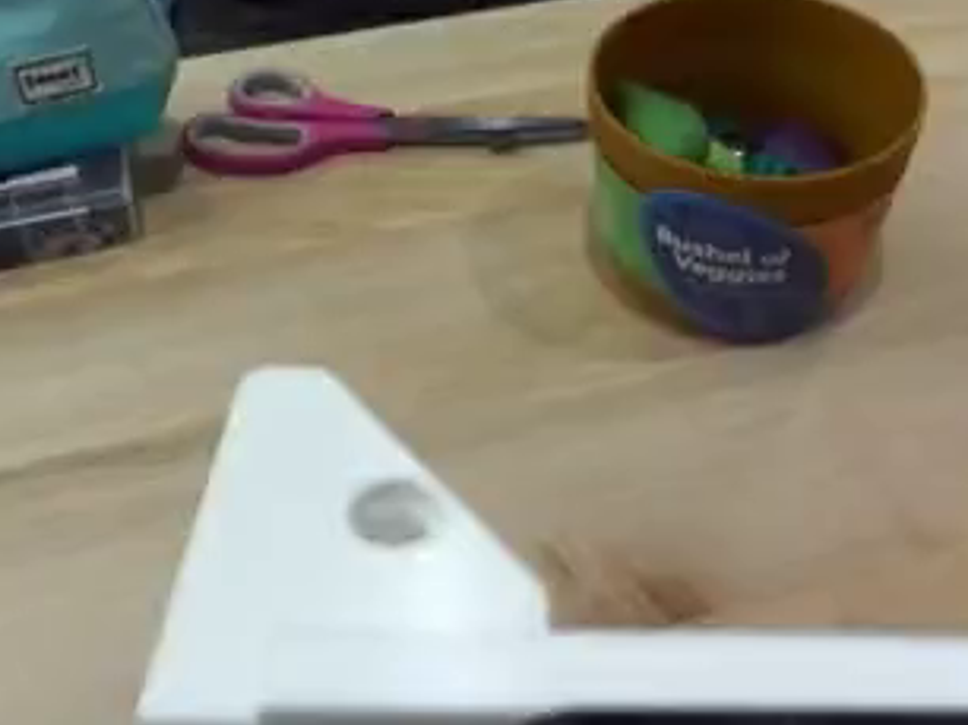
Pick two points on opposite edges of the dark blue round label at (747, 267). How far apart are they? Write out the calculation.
Real span ≈ 7.1 cm
Edge pixels: (650, 267), (827, 267)
Span in the image = 827 - 650 = 177 px
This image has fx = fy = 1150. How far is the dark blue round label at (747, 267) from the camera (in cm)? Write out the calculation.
Distance = focal length * real span / span in the image = 1150 * 7.1 / 177 = 46.1 cm
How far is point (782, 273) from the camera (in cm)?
46.2
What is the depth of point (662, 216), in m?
0.455
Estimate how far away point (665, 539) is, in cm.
42.8
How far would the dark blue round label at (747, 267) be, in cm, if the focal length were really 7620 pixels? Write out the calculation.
Distance = focal length * real span / span in the image = 7620 * 7.1 / 177 = 305.7 cm
